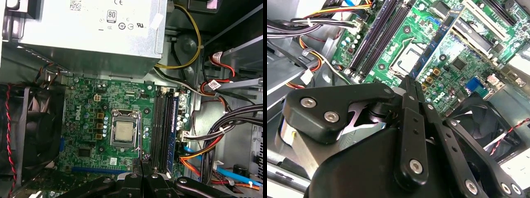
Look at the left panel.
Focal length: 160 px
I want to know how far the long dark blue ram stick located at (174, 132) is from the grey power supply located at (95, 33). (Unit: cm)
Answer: about 19.3 cm
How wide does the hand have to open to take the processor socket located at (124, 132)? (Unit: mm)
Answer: about 47 mm
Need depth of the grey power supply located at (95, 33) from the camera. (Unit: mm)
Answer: about 151 mm
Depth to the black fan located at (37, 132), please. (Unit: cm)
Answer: about 17.7 cm
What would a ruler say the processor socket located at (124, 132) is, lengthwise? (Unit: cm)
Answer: about 6.8 cm
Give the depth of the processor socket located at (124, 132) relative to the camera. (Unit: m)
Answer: about 0.287 m
